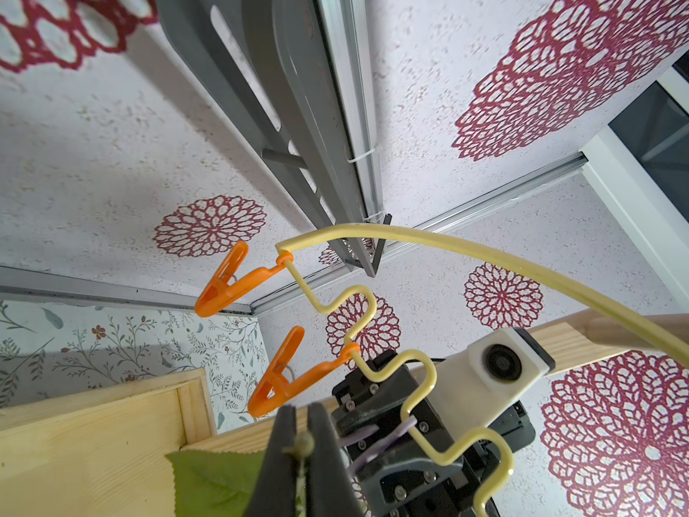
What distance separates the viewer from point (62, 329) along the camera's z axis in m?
0.304

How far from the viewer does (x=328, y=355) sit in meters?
0.827

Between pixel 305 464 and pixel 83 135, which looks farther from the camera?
pixel 83 135

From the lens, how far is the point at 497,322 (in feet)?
2.522

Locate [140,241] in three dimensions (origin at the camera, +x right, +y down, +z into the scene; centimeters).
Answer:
(-28.4, -2.2, 36.9)

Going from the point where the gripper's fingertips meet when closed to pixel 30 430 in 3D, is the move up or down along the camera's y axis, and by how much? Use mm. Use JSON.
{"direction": "down", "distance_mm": 105}

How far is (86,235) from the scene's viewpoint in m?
0.310

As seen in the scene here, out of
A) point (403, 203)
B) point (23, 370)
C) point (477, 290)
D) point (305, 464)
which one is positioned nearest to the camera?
point (305, 464)

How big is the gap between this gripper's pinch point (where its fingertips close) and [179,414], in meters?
0.441

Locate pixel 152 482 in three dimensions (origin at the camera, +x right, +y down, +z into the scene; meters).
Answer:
(-0.245, 0.269, 0.343)

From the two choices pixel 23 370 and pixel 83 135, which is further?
pixel 23 370

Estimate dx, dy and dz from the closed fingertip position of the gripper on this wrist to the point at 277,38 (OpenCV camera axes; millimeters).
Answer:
(-9, -114, -8)

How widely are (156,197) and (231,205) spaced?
3.76 inches

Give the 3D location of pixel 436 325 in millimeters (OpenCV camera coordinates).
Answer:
(235, 165, 791)

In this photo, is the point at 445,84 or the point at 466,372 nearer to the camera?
the point at 466,372

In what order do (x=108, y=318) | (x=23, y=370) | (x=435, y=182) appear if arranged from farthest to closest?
(x=435, y=182), (x=108, y=318), (x=23, y=370)

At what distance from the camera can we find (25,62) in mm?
153

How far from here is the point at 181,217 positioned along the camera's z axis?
361 mm

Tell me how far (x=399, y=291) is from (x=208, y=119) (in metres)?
0.664

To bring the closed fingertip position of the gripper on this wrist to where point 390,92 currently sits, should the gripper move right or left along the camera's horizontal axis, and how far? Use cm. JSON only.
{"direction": "right", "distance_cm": 6.0}

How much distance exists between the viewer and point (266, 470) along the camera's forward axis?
65 mm

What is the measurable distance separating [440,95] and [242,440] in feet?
1.597

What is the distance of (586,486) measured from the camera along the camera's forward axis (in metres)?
0.683

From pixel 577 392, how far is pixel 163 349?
0.864 meters

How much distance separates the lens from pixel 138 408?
359mm

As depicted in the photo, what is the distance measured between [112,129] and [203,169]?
93 millimetres

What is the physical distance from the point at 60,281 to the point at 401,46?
47.5 cm
